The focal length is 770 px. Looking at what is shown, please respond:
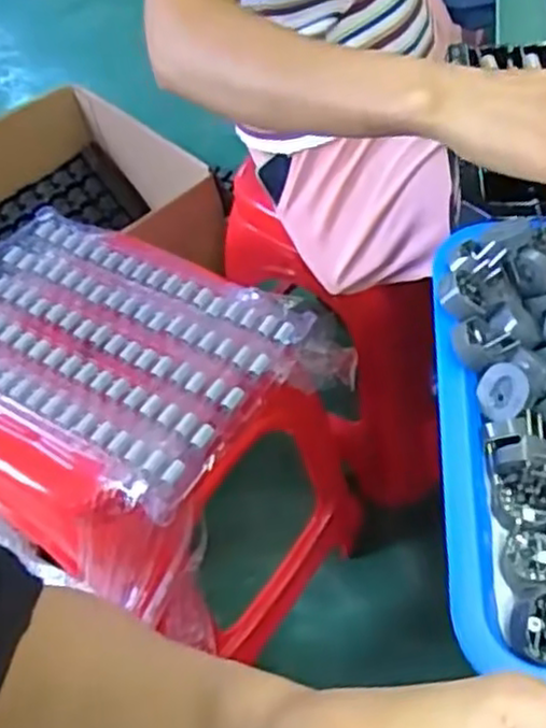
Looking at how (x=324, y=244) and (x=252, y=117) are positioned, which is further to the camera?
(x=324, y=244)

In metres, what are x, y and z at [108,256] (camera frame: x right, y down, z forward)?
(-0.177, -0.120, 0.864)

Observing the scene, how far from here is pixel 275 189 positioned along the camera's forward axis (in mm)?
865

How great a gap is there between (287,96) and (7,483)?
18.13 inches

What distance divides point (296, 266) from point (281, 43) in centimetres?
49.6

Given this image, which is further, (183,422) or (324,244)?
(324,244)

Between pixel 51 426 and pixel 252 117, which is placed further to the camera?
pixel 51 426

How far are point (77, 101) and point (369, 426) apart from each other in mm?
765

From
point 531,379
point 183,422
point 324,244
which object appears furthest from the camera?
point 324,244

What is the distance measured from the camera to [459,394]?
0.38 meters

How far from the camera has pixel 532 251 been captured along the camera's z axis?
0.40 meters

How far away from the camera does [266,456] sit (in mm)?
1248

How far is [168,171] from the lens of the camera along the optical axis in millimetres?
1347

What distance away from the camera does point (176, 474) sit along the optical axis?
0.68 m

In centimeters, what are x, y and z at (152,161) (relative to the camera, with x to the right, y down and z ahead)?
(-20.7, -35.7, 136.4)

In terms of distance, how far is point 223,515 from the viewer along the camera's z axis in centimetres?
126.8

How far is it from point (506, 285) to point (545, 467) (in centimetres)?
11.2

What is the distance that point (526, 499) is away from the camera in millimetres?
356

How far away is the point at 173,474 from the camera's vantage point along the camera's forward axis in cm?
68.1

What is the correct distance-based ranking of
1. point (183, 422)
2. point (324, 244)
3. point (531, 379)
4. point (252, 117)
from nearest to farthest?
point (531, 379) → point (252, 117) → point (183, 422) → point (324, 244)

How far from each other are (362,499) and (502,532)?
0.81 meters

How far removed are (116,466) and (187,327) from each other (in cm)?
15.9

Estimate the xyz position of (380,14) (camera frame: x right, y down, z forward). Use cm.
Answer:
(11.3, -36.5, 77.5)
